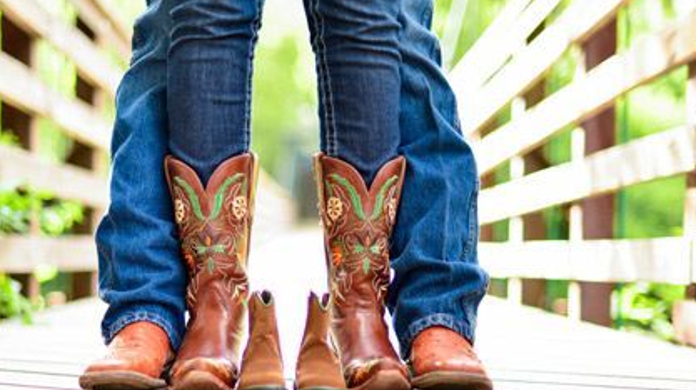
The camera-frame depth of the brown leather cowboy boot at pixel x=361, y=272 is 2.121 metres.
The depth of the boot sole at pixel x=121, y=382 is 2.010 metres.
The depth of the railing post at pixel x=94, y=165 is 4.094 metres.
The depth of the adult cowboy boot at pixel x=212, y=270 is 2.125 metres.
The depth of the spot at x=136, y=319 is 2.116 metres.
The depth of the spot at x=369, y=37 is 2.078 metres.
